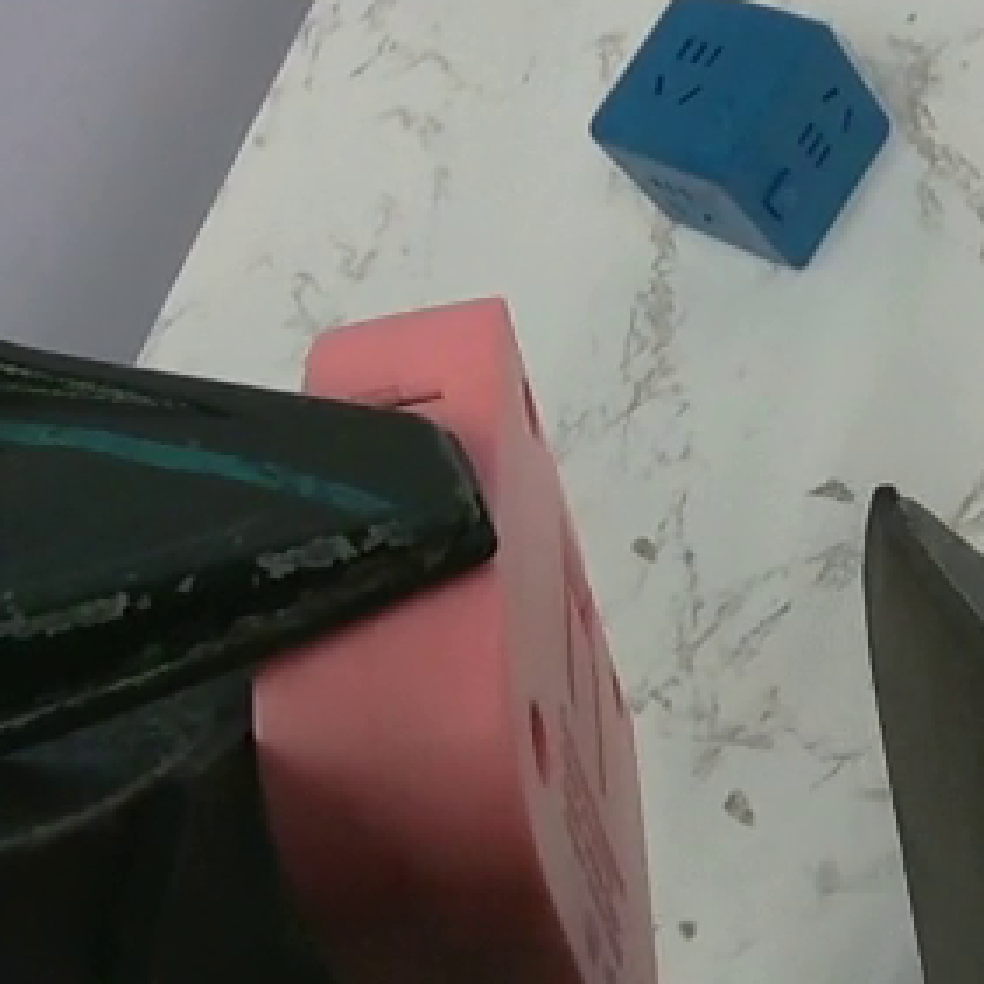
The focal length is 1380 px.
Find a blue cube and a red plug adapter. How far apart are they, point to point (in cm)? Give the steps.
Blue cube: pixel (744, 120), depth ≈ 40.1 cm
Red plug adapter: pixel (446, 751), depth ≈ 8.6 cm
Difference in the image plane ≈ 9.8 cm
Depth difference = 40.1 - 8.6 = 31.5 cm
Straight-line distance = √(difference in the image plane² + depth difference²) = √(9.8² + 31.5²) = 33.0 cm
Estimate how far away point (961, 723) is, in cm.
10.6
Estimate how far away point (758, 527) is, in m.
0.41
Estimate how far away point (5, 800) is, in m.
0.07
